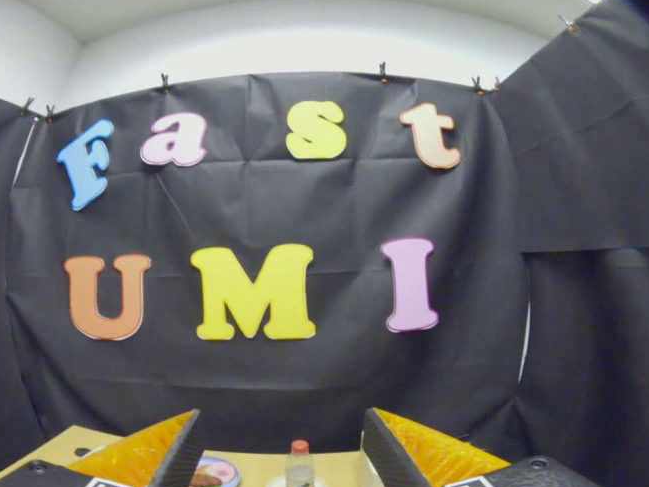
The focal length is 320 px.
[INFO] the point at (183,182) distance to camera: 867 millimetres
[INFO] viewer distance to the point at (356,141): 942 millimetres
[INFO] the point at (351,168)–the point at (524,157) distance: 579 millimetres
[INFO] the point at (497,223) observed depth: 910 millimetres
[INFO] depth at the point at (524,157): 855 millimetres
[INFO] depth to the point at (351,168): 926 millimetres
